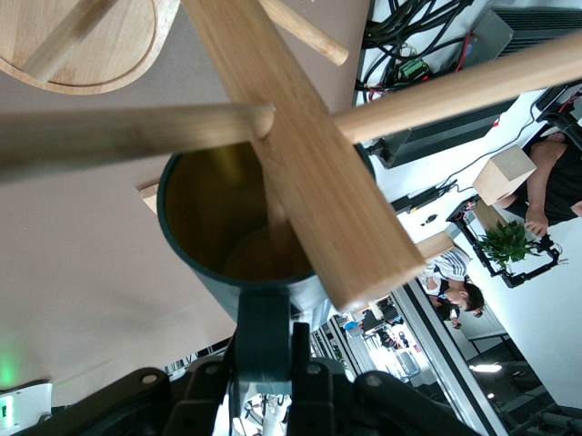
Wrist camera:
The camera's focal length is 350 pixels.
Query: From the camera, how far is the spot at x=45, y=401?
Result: 1.016 metres
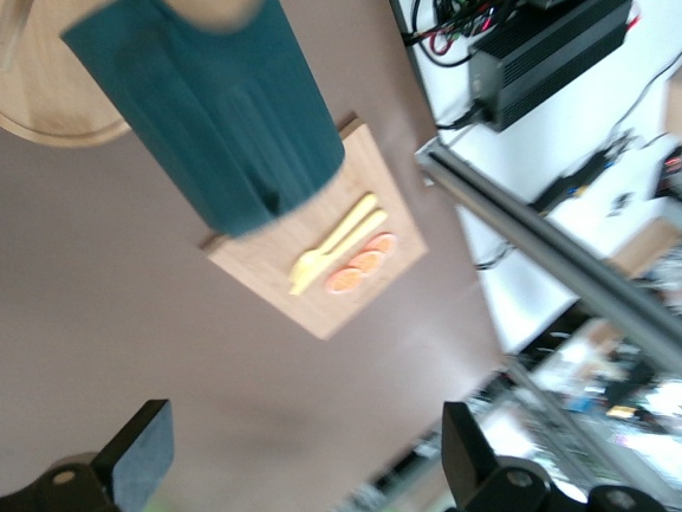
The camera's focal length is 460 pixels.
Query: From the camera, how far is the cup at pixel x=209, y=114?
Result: 0.151 metres
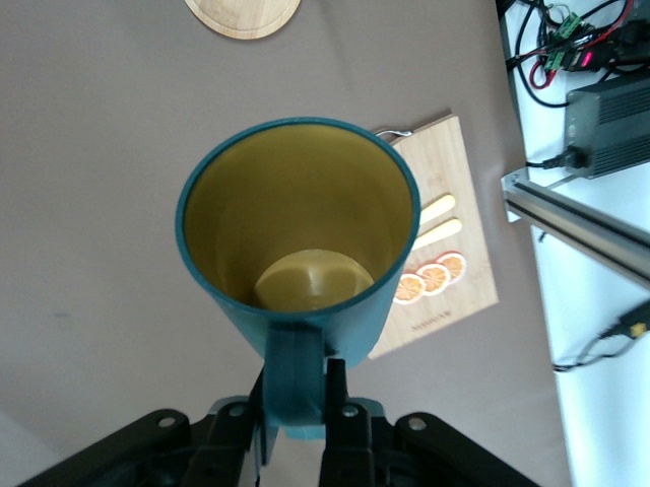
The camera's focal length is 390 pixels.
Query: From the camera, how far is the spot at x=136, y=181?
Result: 0.484 metres
